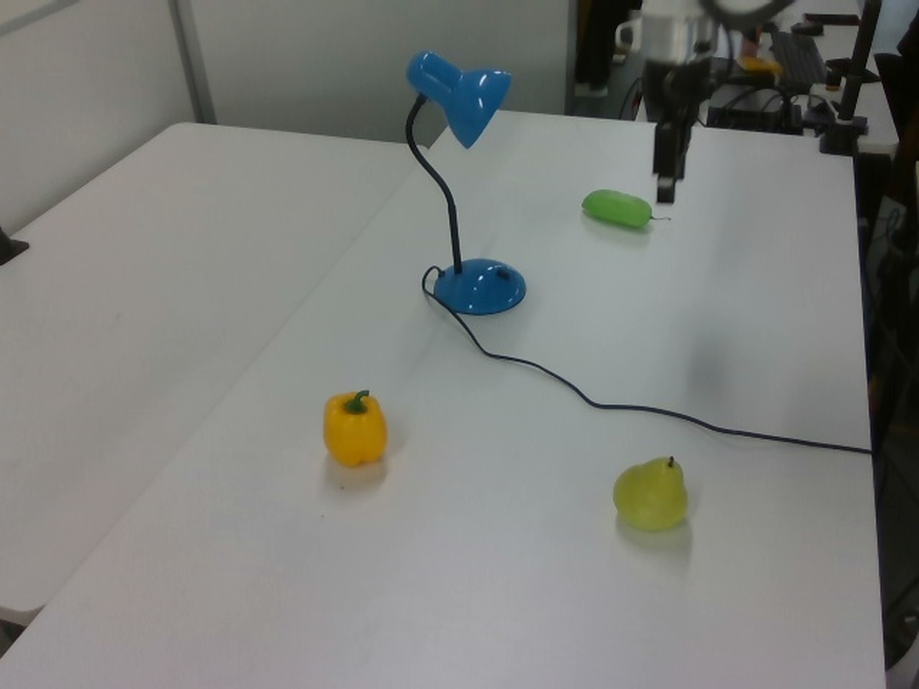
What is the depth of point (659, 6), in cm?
96.7
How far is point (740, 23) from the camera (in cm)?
87.4
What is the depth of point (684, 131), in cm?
104.4
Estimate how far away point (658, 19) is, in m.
0.973
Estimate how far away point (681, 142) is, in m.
1.043
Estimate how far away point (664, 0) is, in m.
0.963
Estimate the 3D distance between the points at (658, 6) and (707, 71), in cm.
9.8
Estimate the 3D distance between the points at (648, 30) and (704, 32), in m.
0.062
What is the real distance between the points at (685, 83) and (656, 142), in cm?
7.3
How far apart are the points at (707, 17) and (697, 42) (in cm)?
2.7
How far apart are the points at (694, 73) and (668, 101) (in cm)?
4.1
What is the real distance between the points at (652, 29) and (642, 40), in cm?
2.5
